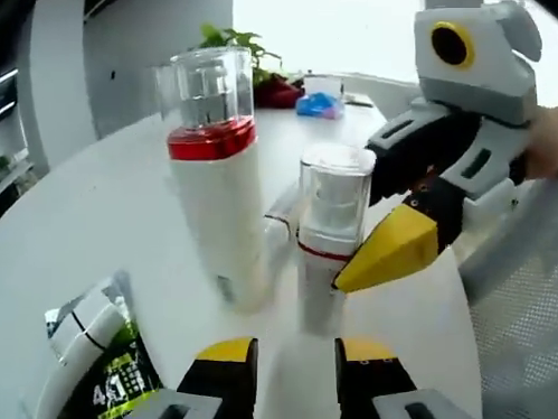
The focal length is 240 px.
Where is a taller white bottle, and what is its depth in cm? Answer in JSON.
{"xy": [205, 85], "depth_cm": 7.9}
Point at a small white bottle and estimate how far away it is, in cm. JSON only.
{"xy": [337, 171], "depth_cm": 8.5}
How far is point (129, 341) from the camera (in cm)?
13.9
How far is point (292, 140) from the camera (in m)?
0.471
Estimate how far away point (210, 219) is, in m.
0.114
